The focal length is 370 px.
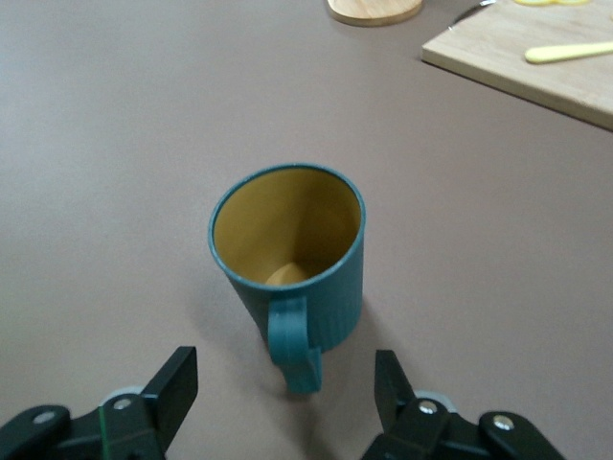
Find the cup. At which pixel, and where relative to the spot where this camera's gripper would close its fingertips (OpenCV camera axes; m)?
[292, 263], offset (-0.002, -0.041, 0.116)

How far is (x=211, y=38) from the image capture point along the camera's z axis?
1.810ft

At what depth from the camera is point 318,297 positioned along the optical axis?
0.175 metres

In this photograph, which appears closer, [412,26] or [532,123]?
[532,123]

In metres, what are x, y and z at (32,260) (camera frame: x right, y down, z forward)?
(-0.243, 0.023, 0.323)

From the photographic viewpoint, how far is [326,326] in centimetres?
20.3

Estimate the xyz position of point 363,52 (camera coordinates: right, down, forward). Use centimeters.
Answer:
(6.9, -23.4, 47.5)

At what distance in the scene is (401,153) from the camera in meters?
0.350

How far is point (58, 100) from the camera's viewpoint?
1.617 ft

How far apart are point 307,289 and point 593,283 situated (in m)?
0.211

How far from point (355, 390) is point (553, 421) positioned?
10.9 centimetres

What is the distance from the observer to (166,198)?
0.350m

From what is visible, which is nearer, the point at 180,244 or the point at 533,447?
the point at 533,447

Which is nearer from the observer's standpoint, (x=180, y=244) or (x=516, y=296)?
(x=516, y=296)

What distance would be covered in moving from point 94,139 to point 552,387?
486 millimetres

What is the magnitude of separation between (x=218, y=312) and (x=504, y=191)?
0.817 feet

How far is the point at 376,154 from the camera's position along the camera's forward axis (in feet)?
1.159

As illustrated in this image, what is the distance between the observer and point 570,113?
353mm
